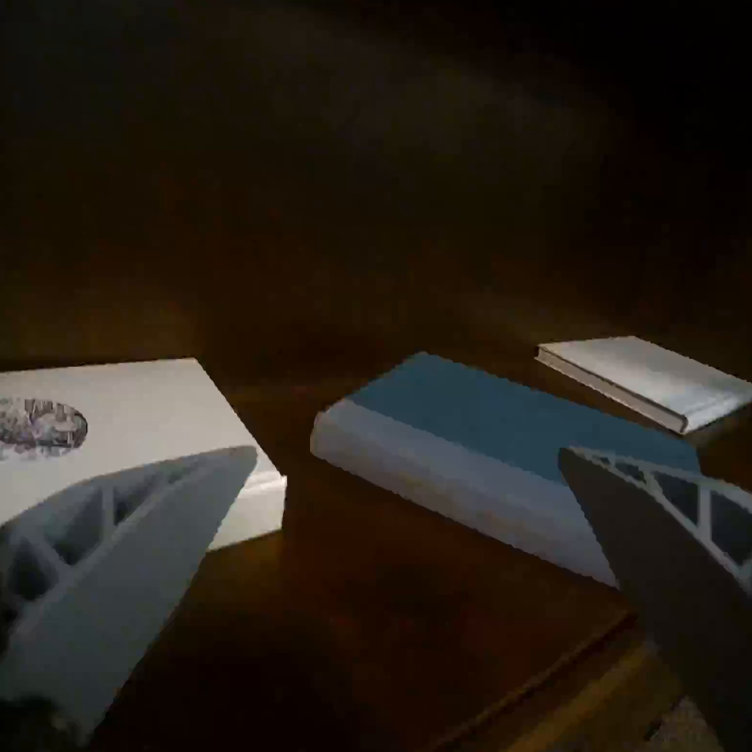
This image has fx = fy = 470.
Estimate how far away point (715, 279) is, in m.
0.621
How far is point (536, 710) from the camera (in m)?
0.171
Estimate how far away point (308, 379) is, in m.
0.406
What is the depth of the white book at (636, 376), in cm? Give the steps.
Physical size ≈ 21.3 cm
Endpoints: (552, 343), (729, 413)
Size in pixels = sqrt((729 - 552)^2 + (413 - 343)^2) = 190 px
Depth = focal length * physical size / size in pixels = 470 * 21.3 / 190 = 52.7 cm
